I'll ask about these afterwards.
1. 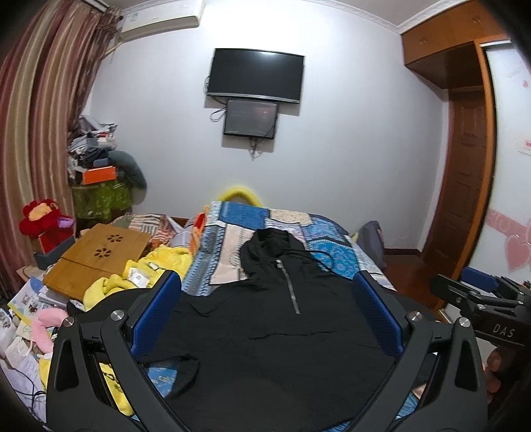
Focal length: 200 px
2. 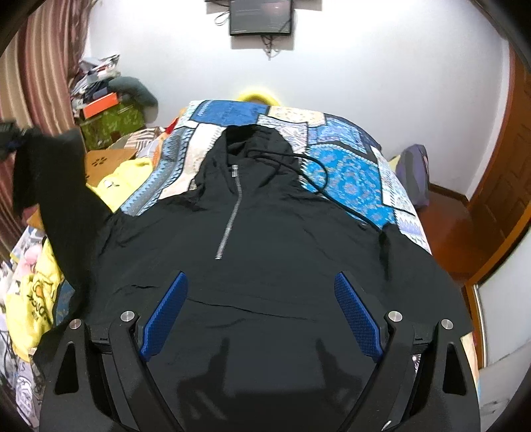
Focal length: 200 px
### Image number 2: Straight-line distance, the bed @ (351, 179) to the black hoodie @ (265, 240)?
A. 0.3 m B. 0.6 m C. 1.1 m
A

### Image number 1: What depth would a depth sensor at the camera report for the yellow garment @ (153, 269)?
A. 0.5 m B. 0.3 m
A

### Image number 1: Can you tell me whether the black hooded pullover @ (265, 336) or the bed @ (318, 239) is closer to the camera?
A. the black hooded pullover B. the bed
A

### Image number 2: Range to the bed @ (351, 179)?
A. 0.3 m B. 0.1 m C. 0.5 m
C

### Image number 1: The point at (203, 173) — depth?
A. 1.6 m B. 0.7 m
A

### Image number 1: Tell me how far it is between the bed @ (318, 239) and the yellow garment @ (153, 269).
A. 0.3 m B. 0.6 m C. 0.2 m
B

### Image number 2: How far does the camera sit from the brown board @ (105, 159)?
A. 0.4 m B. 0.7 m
B

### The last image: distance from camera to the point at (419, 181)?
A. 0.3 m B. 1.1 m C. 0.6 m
B

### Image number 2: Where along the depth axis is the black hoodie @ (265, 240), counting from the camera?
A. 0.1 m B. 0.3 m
B

